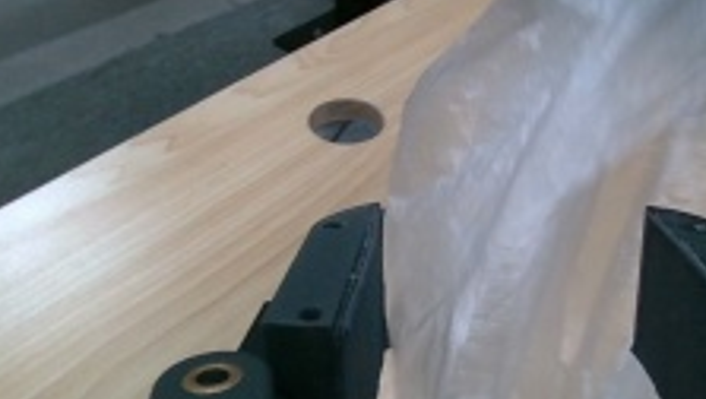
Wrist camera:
Where along the depth axis is the spot at column 685, row 365, counting from the camera, in cm?
8.3
Where along the depth axis is the spot at column 83, row 11, counting from the camera, in cm?
186.7
Where along the depth axis is the spot at column 327, row 4, counting from the camera, in cm?
191.1
Where along the depth axis is the spot at column 14, row 210, counting from the camera, in cm?
40.0
Where along the depth axis is the spot at column 362, row 267, counting from the camera, in cm?
8.7
Where along the depth axis is the spot at column 163, row 283, counting from the camera, in cm?
36.0
